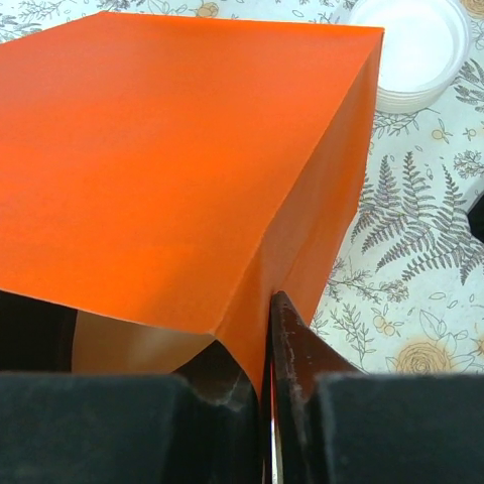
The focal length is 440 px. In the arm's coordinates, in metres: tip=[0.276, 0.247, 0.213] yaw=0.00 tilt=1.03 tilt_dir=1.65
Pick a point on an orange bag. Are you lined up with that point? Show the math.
Orange bag: pixel (106, 170)
Spot straight below the gripper: (270, 300)
Error right in the picture: about -0.041 m
Error up in the picture: about 0.036 m
Picture right, in the arm's axes = (cos(yaw), sin(yaw)) = (cos(0.00), sin(0.00)) = (1.000, 0.000)
Picture up, in the arm's axes = (-sin(yaw), cos(yaw)) = (0.000, 1.000)
Move = error right * picture right + error up * picture up = -0.041 * (1.000, 0.000) + 0.036 * (0.000, 1.000) = (-0.041, 0.036) m
Target = tip + move = (0.276, 0.247) + (-0.041, 0.036) = (0.235, 0.283) m
Distance to move = sqrt((-0.041)^2 + 0.036^2) = 0.055 m
Lined up (within 0.02 m)? 0.055 >= 0.02, so no
